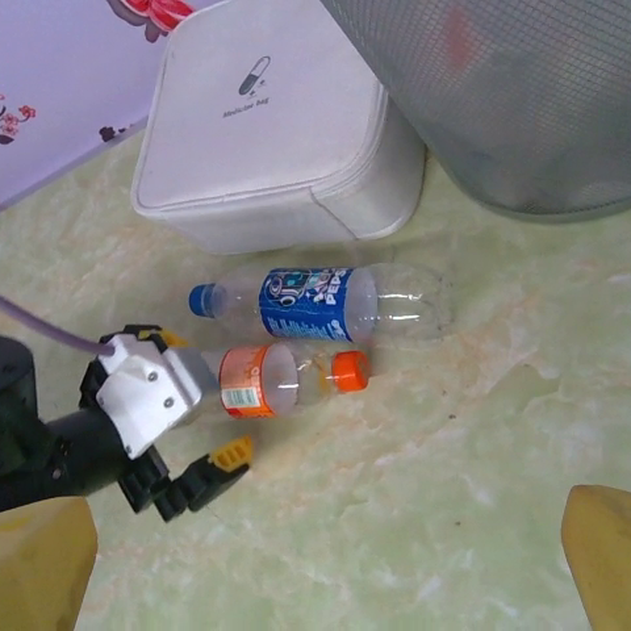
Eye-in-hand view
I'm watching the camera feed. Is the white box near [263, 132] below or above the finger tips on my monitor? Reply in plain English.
In the image, the white box near [263, 132] is above the finger tips.

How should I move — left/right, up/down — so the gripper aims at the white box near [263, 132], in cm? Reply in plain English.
Needs 4.6 centimetres to the left and 3.5 centimetres up to point at the white box near [263, 132].

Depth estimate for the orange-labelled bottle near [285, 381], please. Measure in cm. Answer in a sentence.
It's roughly 39.0 centimetres from the lens.

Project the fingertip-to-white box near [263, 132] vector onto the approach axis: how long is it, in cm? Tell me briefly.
36.5 centimetres from the fingertips.

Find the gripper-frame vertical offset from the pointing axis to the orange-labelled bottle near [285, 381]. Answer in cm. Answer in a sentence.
In the gripper frame, the vertical correction needed to align with the orange-labelled bottle near [285, 381] is 13.7 centimetres down.

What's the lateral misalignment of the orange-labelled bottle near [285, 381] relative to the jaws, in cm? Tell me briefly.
Just about 2.6 centimetres to the left.

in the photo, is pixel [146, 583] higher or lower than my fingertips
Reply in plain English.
In the photo, pixel [146, 583] appears lower than the fingertips.

